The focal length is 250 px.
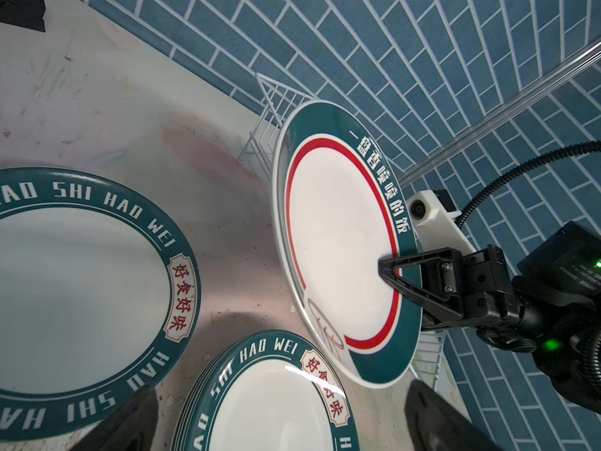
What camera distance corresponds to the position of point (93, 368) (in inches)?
6.23

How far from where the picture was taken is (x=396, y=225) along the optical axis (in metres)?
0.278

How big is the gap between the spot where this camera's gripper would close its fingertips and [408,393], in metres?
0.049

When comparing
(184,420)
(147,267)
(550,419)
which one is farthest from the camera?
(550,419)

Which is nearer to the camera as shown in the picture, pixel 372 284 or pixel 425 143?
pixel 372 284

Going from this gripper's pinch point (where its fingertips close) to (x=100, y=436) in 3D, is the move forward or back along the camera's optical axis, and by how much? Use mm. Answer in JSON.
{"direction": "back", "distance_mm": 29}

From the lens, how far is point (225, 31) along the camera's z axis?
1.493 ft

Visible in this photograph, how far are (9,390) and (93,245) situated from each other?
0.103 metres

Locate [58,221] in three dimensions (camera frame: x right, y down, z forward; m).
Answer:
(-0.193, -0.003, 0.186)

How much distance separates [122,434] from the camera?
0.205 feet

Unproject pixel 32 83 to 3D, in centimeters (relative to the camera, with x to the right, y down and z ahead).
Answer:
(-27.7, -13.8, 25.1)

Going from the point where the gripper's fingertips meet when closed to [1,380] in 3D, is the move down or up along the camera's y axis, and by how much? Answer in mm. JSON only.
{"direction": "down", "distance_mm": 25}

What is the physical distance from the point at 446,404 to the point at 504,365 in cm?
80.4

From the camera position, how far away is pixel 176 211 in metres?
0.299

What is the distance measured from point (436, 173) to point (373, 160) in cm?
71.8

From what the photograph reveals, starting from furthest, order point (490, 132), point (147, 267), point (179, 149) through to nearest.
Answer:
point (490, 132) > point (179, 149) > point (147, 267)

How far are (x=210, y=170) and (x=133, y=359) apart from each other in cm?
26.1

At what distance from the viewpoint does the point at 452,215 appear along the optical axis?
11.46 inches

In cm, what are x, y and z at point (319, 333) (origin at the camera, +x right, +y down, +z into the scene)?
(1.0, 5.5, 13.3)

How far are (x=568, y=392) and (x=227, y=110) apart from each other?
0.564m

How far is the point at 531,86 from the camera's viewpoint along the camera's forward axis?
738 mm

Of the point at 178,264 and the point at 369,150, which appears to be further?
the point at 369,150

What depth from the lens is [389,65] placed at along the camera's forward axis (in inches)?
23.19

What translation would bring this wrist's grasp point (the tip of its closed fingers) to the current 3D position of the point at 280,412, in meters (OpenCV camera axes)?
(-0.013, 0.124, 0.160)

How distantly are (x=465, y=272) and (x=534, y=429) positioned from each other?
2.228 ft

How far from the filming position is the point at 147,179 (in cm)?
29.2

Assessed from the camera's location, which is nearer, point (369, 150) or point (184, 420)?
point (184, 420)
